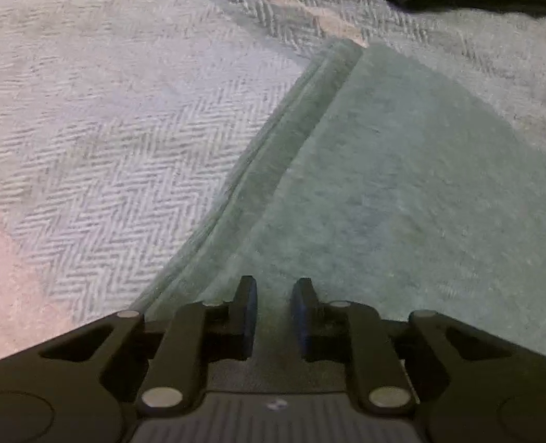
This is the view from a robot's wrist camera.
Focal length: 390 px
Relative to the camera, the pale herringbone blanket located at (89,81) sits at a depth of 19 centimetres.
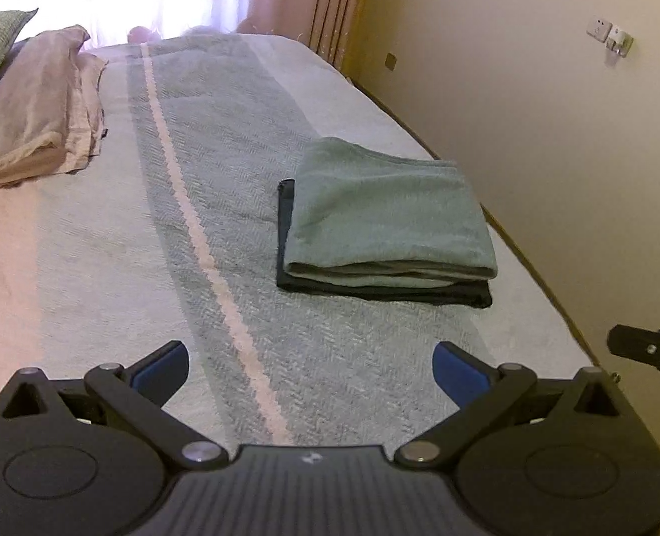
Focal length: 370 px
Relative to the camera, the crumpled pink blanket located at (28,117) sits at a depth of 48 centimetres.
